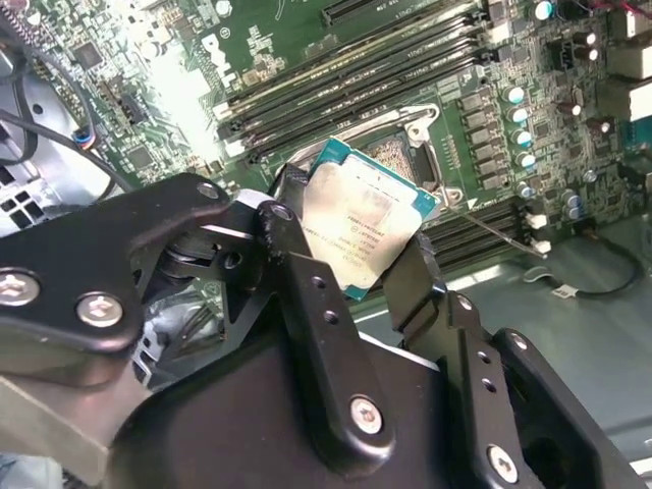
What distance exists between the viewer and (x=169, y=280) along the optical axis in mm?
100

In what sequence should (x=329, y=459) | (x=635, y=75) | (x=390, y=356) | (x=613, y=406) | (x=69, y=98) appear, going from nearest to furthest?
1. (x=329, y=459)
2. (x=390, y=356)
3. (x=613, y=406)
4. (x=635, y=75)
5. (x=69, y=98)

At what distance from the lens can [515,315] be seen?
0.812 ft

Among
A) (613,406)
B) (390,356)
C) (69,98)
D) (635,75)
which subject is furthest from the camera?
(69,98)

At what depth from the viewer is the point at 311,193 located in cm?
14.0

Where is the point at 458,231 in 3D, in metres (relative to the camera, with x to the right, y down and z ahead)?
(0.090, -0.007, 0.269)

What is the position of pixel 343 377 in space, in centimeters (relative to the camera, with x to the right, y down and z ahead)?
(0.3, 2.3, 6.8)

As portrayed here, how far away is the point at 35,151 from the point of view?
23.1cm

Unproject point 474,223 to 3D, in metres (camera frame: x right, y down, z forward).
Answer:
(0.099, -0.012, 0.266)

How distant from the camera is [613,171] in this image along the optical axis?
252 millimetres

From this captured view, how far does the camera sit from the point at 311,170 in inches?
5.54

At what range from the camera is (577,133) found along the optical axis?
0.240m

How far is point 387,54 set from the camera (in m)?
0.216

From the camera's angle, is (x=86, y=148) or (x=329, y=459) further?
(x=86, y=148)

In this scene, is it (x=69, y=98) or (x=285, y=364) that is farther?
(x=69, y=98)

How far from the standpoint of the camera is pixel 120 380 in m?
0.065

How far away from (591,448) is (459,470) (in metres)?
0.039

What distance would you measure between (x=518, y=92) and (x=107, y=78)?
22.7cm

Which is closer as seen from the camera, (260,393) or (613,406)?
(260,393)

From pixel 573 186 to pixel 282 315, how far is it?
0.244 meters

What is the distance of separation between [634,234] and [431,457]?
0.258m

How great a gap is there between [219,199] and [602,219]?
0.270 meters

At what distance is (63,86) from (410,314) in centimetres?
22.5
